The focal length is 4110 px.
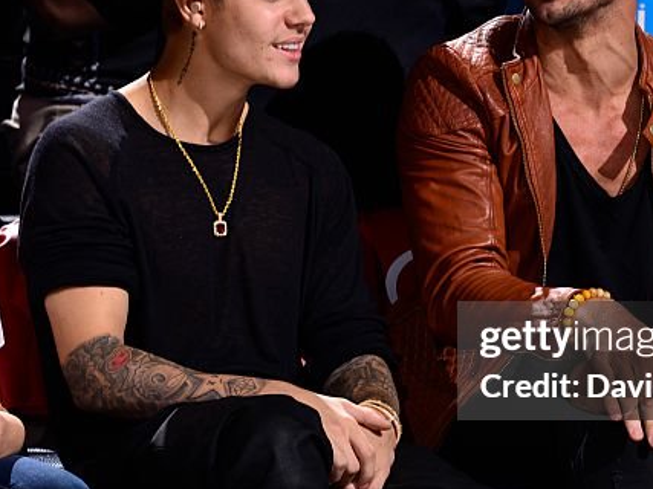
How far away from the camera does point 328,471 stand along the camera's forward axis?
6920 mm

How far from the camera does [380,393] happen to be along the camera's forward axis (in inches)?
294

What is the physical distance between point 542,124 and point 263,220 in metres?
0.73

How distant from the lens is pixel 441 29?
29.0 ft

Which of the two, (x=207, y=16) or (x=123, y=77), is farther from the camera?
(x=123, y=77)

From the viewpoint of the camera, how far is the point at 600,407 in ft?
23.6

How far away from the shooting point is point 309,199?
25.4 feet

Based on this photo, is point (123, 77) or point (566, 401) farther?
point (123, 77)

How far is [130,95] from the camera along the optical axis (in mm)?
7686

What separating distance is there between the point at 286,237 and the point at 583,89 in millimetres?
869

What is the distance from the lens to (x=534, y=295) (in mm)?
7500

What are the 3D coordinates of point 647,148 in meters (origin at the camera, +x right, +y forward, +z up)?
(0.64, 8.14, 0.19)

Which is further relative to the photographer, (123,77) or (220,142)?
(123,77)

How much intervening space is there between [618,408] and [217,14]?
3.55 ft

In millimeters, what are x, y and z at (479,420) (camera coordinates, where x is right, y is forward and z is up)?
(287, 7734, -332)

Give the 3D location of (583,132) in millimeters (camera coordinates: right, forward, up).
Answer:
(510, 8165, 223)

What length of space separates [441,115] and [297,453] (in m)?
1.48

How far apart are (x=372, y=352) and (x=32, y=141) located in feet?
6.17

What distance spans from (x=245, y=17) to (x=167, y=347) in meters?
0.62

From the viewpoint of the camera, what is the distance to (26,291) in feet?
26.1

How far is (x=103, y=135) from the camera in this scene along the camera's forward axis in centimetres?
748
